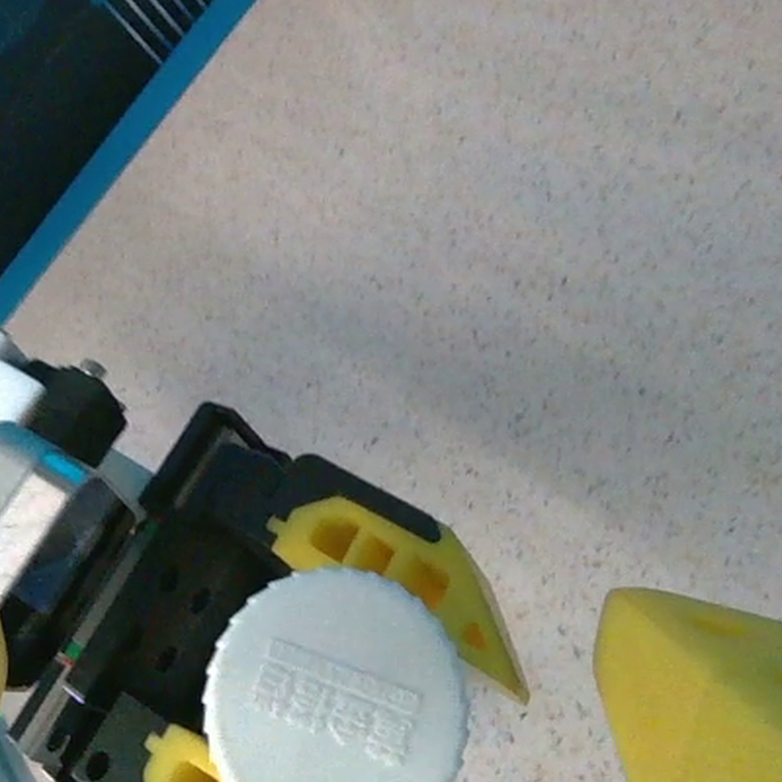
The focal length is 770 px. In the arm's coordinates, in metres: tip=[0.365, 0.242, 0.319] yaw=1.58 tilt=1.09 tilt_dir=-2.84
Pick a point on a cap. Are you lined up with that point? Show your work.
Cap: pixel (337, 691)
Spot straight below the gripper: (400, 667)
Error right in the image ≈ -0.010 m
Error up in the image ≈ -0.003 m
Image right, in the arm's axes = (cos(yaw), sin(yaw)) = (cos(1.58), sin(1.58)) = (-0.009, 1.000)
Image up, in the arm's axes = (-sin(yaw), cos(yaw)) = (-1.000, -0.009)
Move = error right * image right + error up * image up = -0.010 * (-0.009, 1.000) + (-0.003) * (-1.000, -0.009) = (0.003, -0.010) m
New position = tip + move = (0.365, 0.242) + (0.003, -0.010) = (0.368, 0.232) m
Distance to move = sqrt(0.003^2 + (-0.010)^2) = 0.010 m
Lined up (within 0.02 m)? 0.010 < 0.02, so yes
